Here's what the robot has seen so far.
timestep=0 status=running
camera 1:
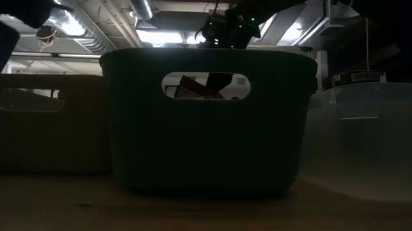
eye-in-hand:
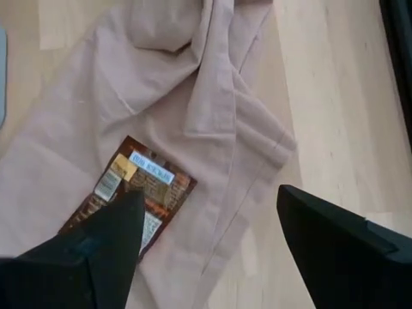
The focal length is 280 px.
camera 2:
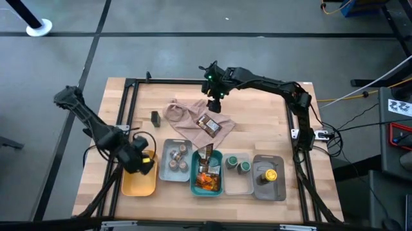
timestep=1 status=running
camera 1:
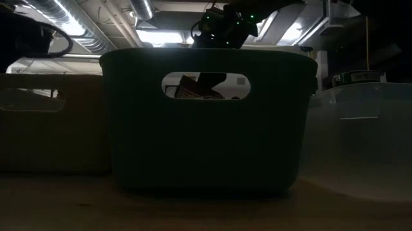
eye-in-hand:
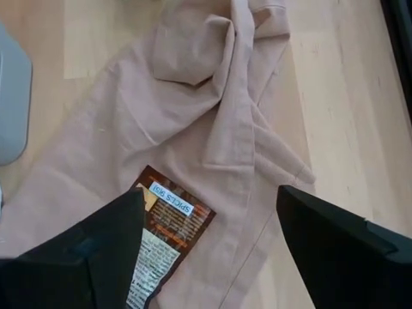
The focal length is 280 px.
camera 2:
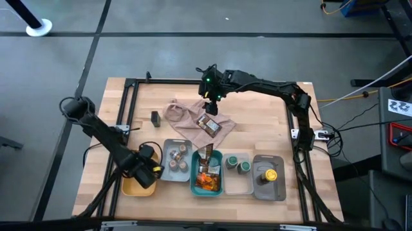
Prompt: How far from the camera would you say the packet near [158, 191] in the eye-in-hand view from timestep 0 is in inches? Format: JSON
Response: {"value_in": 9.3}

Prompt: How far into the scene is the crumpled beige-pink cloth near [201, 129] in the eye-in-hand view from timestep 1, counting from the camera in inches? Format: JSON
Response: {"value_in": 10.2}

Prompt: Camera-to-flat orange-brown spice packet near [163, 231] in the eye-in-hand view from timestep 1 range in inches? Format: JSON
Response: {"value_in": 9.4}

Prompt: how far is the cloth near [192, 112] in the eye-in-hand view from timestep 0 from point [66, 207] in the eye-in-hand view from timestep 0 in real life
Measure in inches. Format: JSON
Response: {"value_in": 5.6}

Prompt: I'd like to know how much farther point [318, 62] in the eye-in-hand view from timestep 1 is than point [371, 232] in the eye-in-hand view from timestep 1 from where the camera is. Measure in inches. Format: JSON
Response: {"value_in": 8.6}

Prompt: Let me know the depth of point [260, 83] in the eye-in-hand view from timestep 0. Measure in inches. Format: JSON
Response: {"value_in": 10.6}

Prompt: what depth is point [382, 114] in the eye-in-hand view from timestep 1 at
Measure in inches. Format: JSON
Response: {"value_in": 11.0}

